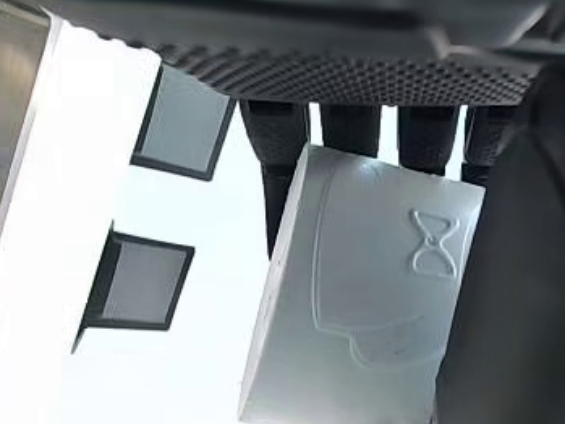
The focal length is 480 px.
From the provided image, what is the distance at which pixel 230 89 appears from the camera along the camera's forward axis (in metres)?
0.090

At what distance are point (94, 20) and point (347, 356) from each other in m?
0.072

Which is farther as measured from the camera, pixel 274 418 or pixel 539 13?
pixel 274 418

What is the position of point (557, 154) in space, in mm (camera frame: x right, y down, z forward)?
(29, -6, 46)

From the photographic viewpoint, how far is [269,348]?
0.337 feet

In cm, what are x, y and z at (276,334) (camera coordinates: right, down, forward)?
(-0.1, 2.5, 10.2)

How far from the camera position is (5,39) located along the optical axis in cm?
45.2

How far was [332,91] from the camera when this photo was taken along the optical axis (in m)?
0.086

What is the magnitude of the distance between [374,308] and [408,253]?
15mm

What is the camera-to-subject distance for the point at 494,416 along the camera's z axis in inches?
2.28

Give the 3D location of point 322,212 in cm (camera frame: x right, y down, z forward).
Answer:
(0.9, 0.0, 10.8)

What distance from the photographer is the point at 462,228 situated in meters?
0.106

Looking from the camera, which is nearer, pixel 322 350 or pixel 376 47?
pixel 376 47

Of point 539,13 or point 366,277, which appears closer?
point 539,13

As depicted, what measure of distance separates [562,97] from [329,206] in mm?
67

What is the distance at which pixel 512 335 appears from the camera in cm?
5.4

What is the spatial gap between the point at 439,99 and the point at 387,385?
0.058m

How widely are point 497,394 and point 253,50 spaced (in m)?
0.057

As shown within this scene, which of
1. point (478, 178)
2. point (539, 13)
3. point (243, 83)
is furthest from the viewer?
point (478, 178)

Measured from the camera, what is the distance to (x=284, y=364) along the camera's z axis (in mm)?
102

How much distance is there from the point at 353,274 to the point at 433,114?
1.78 inches

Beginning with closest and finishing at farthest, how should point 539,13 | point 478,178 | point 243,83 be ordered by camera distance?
1. point 539,13
2. point 243,83
3. point 478,178

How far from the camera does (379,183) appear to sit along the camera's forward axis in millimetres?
111
